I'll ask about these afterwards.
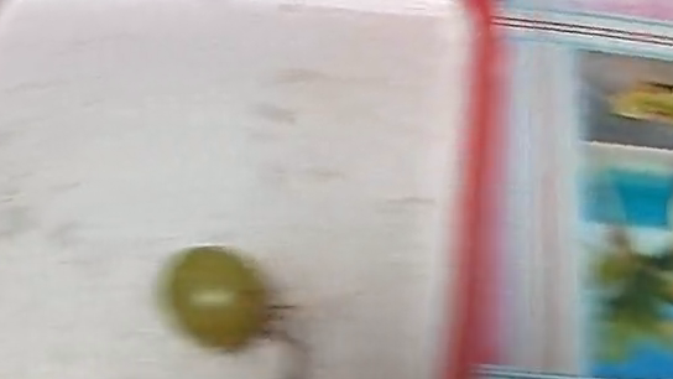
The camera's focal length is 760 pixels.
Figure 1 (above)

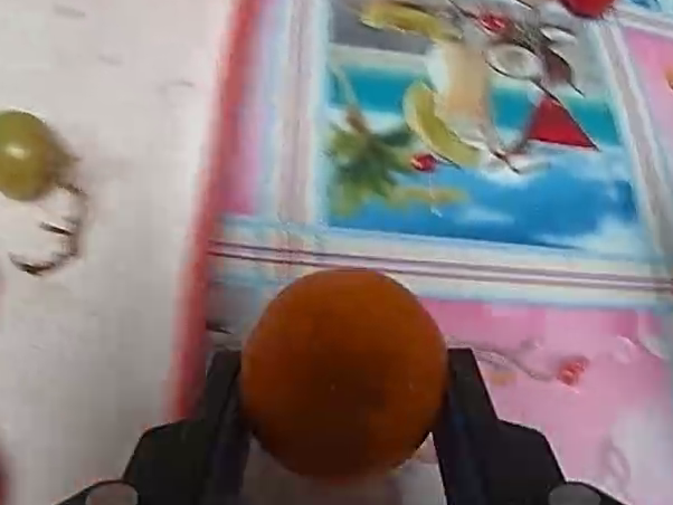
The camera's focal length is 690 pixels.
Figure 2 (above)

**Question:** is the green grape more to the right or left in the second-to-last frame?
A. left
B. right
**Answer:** A.

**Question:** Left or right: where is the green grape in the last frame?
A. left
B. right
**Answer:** A.

